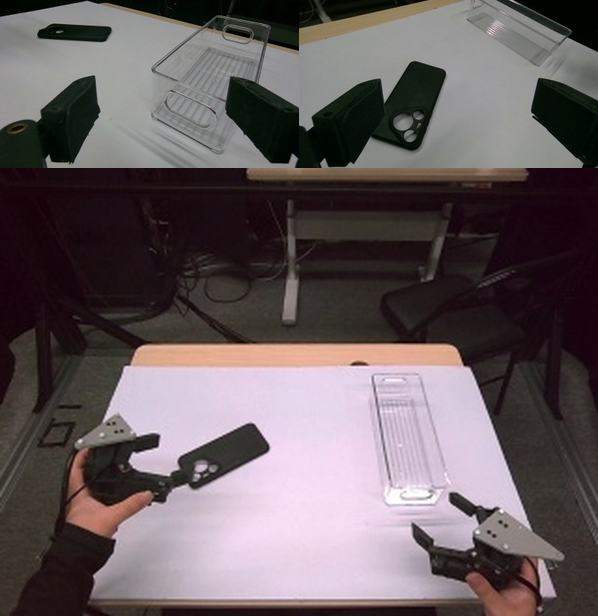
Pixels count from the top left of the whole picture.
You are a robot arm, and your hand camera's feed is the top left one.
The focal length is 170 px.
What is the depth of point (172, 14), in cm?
210.4
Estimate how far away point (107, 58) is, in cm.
33.5
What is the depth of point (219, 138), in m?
0.172
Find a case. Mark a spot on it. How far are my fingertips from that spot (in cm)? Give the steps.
Where the fingertips would meet: pixel (160, 87), depth ≈ 11.2 cm
Case: pixel (74, 32), depth ≈ 40.9 cm
Forward = object depth - fingertip depth = 40.9 - 11.2 = 29.7 cm
Right of the fingertips ≈ -18.6 cm
Down from the fingertips ≈ -11.2 cm
Straight-line distance = √(forward² + right² + down²) = √(29.7² + (-18.6)² + (-11.2)²) = 36.8 cm
